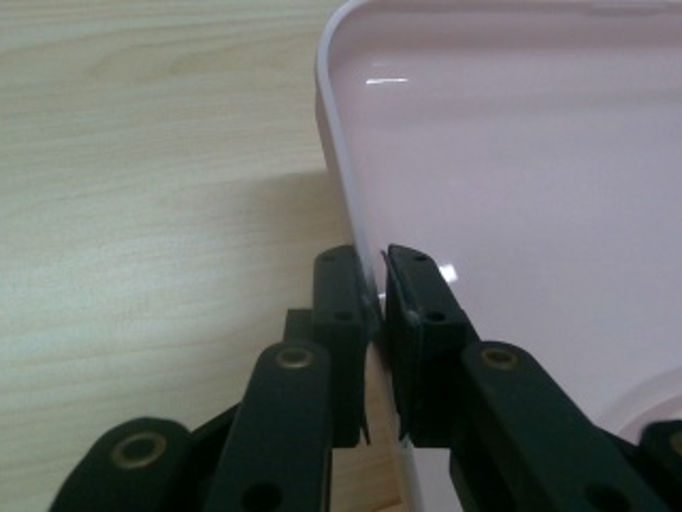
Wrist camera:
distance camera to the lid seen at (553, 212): 19 centimetres
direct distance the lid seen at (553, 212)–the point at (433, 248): 6 centimetres
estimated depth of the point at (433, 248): 18 centimetres
